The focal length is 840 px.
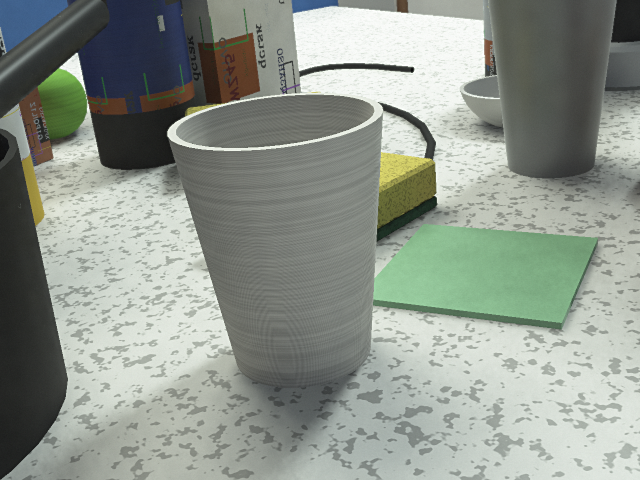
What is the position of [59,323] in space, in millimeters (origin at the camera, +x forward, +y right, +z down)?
(379, -117, 38)

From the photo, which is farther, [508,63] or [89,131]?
[89,131]

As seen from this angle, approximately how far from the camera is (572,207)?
17.58 inches

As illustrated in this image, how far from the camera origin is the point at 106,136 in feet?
1.940

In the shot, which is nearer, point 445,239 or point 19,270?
point 19,270

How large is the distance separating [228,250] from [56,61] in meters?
0.206

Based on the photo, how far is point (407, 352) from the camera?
325 mm

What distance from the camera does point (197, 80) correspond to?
2.079 ft

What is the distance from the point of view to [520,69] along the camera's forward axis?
470mm

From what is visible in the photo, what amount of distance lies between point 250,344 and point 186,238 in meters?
0.166

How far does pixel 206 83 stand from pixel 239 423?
38.6cm

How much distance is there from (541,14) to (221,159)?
25.3 centimetres

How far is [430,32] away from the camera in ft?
3.301

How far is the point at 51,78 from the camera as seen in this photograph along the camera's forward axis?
66.9 centimetres

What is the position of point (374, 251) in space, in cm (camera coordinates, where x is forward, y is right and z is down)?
(30.9, 2.0, 0.4)

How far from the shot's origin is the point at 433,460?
26.3 centimetres

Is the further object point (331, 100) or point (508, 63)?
point (508, 63)
